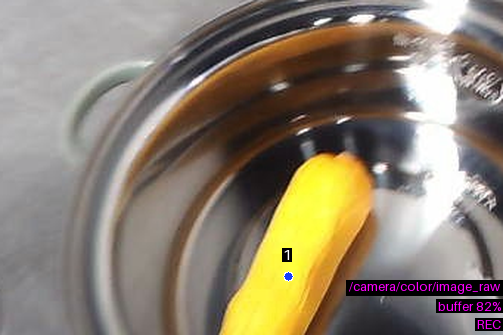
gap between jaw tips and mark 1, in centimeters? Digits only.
17.5

